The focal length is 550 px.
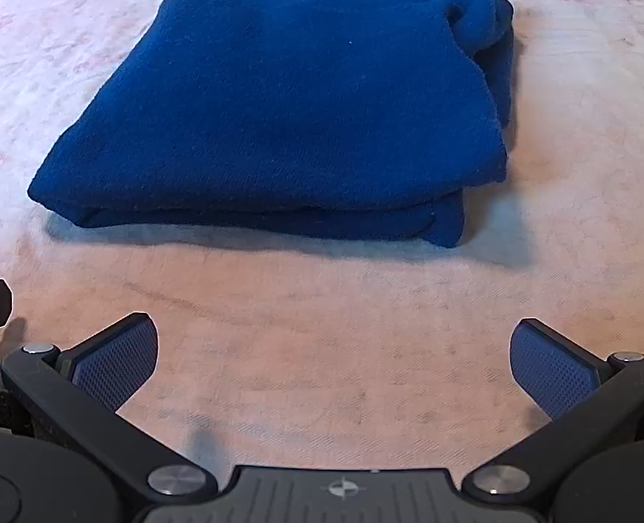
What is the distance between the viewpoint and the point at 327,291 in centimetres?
20.0

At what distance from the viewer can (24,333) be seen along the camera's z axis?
7.71 inches

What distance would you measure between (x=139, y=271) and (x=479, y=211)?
13.9 centimetres

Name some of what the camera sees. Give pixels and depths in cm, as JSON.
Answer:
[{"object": "blue garment", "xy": [297, 95], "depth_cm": 23.2}]

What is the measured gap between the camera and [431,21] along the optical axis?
242 millimetres

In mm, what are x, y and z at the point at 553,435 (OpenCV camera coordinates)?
(31, 25, 70)

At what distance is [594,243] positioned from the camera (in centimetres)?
20.2

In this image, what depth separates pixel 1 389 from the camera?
0.081 m

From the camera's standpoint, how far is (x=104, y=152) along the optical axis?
9.03 inches

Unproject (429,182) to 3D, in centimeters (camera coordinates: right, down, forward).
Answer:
(3.8, -2.7, 19.1)

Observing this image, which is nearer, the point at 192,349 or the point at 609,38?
the point at 192,349

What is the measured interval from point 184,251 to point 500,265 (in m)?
0.123

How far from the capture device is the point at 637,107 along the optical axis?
10.32 inches

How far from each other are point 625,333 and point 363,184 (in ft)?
0.359

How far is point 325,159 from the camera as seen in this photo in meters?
0.210

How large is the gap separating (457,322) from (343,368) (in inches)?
1.66

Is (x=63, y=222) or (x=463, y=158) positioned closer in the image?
(x=463, y=158)

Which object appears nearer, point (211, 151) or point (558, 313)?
point (558, 313)
